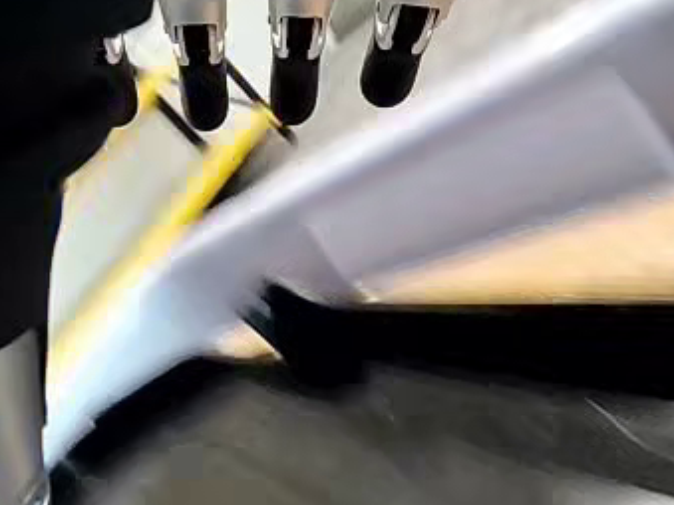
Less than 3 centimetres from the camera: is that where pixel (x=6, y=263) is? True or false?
False.
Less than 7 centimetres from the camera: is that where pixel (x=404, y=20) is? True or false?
False.
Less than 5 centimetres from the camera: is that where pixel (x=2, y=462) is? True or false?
False.
